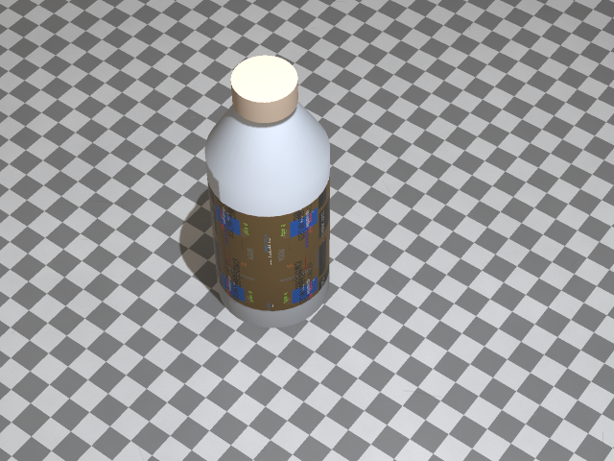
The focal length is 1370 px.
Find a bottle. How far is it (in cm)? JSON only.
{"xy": [270, 198], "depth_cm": 63.2}
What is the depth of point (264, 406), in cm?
68.1
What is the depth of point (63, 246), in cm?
74.7
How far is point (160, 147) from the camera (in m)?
0.793
